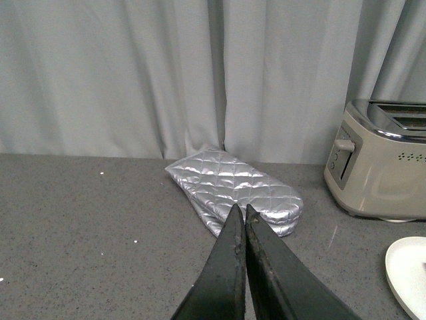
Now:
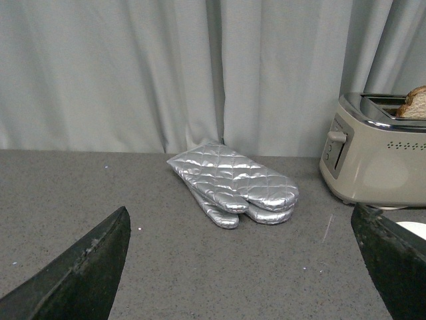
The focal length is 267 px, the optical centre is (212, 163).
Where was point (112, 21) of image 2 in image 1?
[108, 21]
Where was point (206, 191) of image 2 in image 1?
[206, 202]
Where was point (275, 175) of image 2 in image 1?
[278, 184]
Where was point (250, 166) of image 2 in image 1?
[252, 174]
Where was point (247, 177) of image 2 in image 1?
[249, 187]
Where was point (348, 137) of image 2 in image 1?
[356, 146]
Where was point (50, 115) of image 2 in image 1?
[44, 118]
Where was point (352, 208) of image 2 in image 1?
[359, 220]
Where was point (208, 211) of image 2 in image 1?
[208, 222]
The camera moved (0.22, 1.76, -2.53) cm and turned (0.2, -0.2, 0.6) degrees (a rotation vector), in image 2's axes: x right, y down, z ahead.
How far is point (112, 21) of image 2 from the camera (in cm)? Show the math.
In image 1: (108, 21)
Lens distortion: small
With the camera's turn undone = (108, 21) rotated by (-0.2, 0.2, -0.6) degrees = (108, 23)
Shift in x = 108 - 112 = -4 px, too small to triangulate
Depth ≈ 51.8 cm
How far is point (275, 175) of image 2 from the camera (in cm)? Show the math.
In image 1: (278, 184)
Lens distortion: small
With the camera's turn undone = (278, 184) rotated by (-0.2, 0.2, -0.6) degrees = (279, 184)
Shift in y = 184 - 175 = 9 px, too small to triangulate
Depth ≈ 54.1 cm
